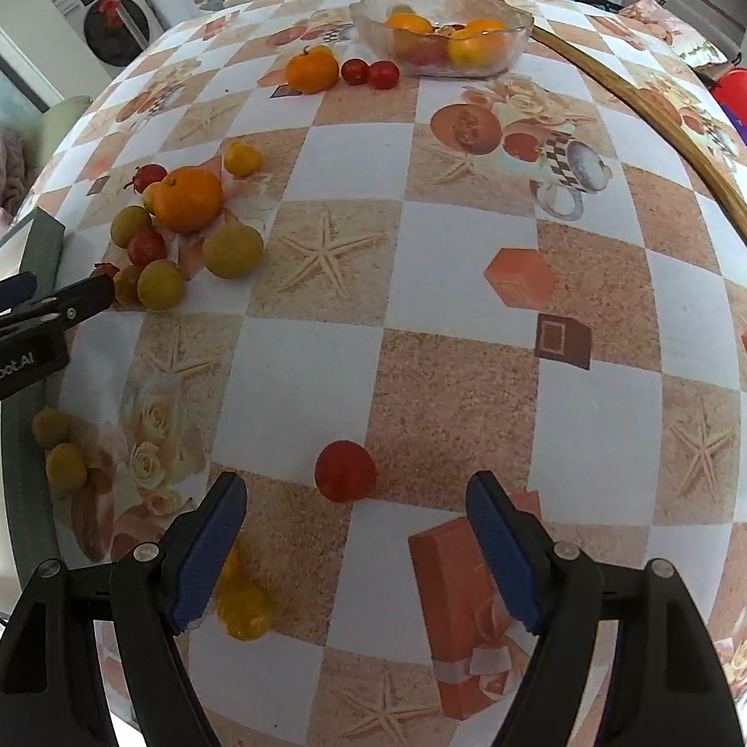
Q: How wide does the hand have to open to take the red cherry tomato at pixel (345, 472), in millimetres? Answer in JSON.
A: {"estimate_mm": 21}
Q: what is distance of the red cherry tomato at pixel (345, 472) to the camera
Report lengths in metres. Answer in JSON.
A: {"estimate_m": 0.119}
